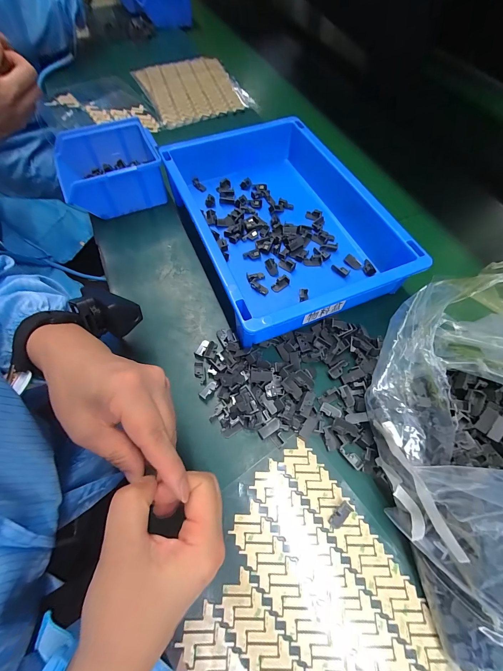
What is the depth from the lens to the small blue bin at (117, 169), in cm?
40.8
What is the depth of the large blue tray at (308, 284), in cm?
36.0
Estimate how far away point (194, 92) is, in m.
0.56
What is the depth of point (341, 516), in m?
0.24
